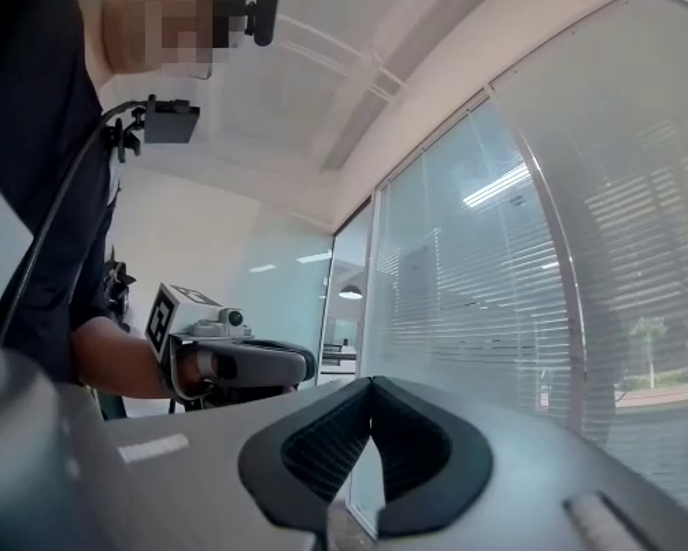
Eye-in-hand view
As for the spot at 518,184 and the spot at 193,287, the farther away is the spot at 193,287.
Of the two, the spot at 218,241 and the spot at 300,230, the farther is the spot at 300,230.
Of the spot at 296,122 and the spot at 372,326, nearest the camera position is the spot at 372,326.
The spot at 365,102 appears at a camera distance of 1.77 m.
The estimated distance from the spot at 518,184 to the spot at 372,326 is 0.97 m.
